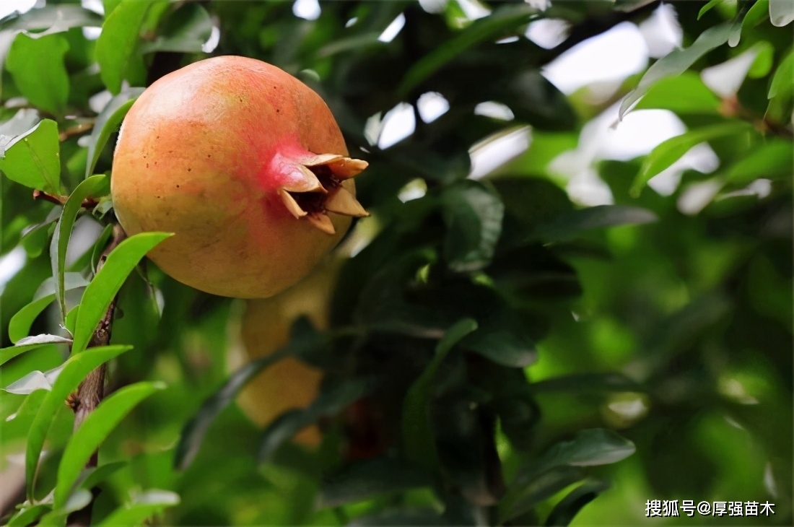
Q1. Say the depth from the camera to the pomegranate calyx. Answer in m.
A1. 0.372 meters

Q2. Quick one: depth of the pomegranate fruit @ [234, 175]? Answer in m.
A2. 0.372 meters

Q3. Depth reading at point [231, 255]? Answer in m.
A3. 0.384 meters

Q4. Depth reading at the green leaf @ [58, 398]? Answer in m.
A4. 0.353 meters

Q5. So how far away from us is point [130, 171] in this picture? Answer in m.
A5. 0.376 meters

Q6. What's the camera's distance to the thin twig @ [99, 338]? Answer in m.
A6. 0.388 meters

